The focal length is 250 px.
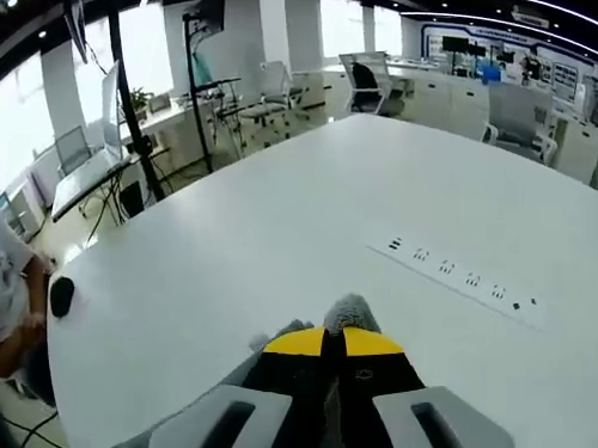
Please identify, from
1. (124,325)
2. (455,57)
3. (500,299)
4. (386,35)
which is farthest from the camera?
(386,35)

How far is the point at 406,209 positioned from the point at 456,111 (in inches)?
87.16

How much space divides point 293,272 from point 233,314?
0.323 ft

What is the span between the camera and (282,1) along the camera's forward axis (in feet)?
9.47

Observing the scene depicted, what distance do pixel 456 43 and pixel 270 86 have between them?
4.19 m

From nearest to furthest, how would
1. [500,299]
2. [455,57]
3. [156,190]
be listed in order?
1. [500,299]
2. [156,190]
3. [455,57]

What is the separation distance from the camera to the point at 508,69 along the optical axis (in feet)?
5.65

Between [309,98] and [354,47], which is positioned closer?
[309,98]

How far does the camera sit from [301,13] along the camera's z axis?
125.31 inches

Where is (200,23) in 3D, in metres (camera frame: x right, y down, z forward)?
(-0.722, -1.340, 1.215)

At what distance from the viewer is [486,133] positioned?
1.40 m

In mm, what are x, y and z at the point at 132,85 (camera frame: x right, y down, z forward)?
(-2800, -2185, 2986)

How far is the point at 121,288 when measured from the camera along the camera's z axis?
0.35 m

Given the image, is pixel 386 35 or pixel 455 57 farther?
pixel 386 35

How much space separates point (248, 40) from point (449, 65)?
13.838 feet

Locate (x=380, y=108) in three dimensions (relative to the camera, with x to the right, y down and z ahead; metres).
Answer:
(0.692, -1.010, 1.946)

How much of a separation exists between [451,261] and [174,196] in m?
0.59

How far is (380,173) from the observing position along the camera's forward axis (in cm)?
51.7

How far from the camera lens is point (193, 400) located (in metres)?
0.21

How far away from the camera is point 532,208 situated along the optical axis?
352mm

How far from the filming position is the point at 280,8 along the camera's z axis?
2.99 m

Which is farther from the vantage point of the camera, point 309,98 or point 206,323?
point 309,98

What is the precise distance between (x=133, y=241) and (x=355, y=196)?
0.46 meters
